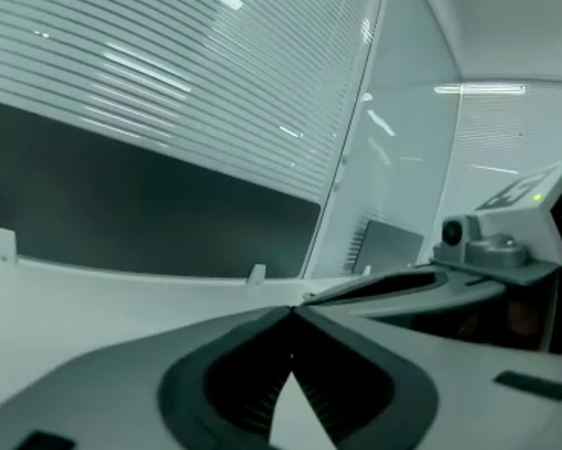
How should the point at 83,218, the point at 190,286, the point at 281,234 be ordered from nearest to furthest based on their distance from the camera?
the point at 83,218, the point at 190,286, the point at 281,234

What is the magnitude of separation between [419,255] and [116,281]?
1629 millimetres

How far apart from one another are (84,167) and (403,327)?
1.458ft

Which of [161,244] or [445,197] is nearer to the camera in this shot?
[161,244]

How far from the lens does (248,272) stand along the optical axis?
570 mm

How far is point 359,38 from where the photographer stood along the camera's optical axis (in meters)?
0.628

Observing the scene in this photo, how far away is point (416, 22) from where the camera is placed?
2.703 feet

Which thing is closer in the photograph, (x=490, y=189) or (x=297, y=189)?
(x=297, y=189)

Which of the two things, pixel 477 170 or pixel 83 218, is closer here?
pixel 83 218

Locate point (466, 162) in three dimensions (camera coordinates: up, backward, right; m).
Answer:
(0.454, -1.444, 1.445)

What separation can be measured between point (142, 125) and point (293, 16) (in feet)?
1.593

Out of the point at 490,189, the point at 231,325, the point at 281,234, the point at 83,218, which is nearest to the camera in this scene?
the point at 231,325

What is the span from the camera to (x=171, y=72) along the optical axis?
37.1 cm

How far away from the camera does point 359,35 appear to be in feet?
2.049

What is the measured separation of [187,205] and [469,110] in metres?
2.197

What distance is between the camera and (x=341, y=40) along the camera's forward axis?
23.01 inches

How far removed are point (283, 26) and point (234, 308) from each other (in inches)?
26.92

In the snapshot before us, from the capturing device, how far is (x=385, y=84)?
2.515 ft

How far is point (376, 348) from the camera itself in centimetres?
6.7

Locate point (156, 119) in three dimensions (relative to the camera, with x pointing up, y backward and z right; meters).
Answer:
(0.199, -0.388, -0.244)

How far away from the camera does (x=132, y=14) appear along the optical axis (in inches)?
11.07

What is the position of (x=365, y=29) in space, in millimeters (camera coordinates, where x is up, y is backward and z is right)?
(708, -632, 310)

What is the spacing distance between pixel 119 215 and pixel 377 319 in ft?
1.376
